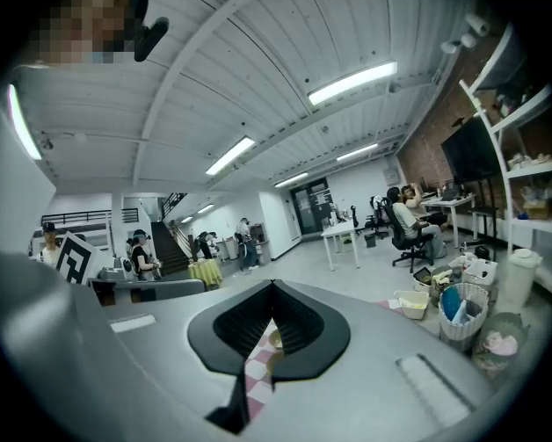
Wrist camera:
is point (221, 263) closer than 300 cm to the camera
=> no
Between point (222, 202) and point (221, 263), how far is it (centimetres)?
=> 235.0 cm
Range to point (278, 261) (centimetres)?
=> 410.2 cm
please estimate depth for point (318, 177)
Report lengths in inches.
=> 193.5 in
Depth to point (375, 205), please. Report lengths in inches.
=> 124.0 in
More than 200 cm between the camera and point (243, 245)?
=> yes
